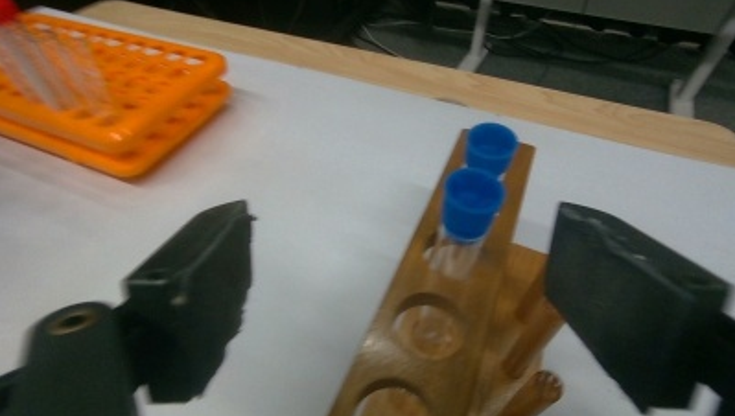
The camera is separated from the blue-capped tube @ (468, 212) by 10.5 cm.
A straight line from pixel (133, 306) to pixel (185, 56) would be 31.7 cm long.
Weighing the varnished wooden rack @ (448, 323) against pixel (623, 61) for camera distance, the nearer is the varnished wooden rack @ (448, 323).
